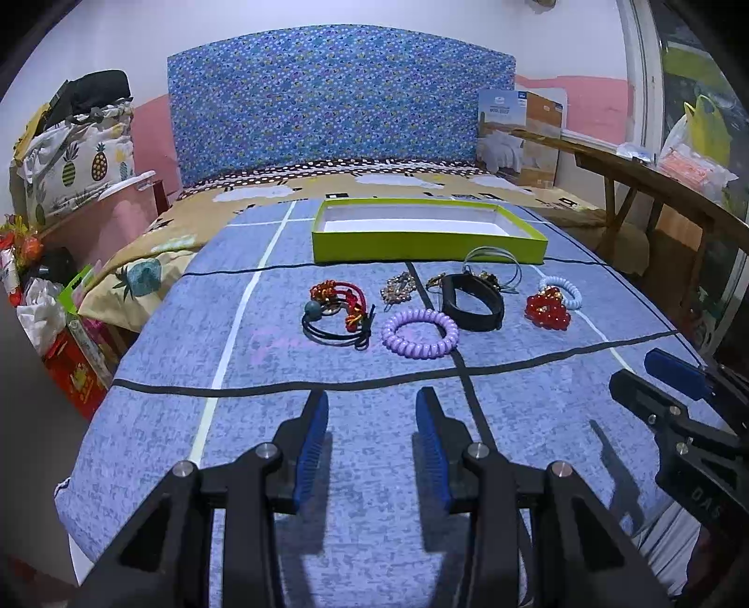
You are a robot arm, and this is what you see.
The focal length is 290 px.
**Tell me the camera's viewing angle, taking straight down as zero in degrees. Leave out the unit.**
56

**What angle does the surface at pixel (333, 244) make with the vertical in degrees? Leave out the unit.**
1

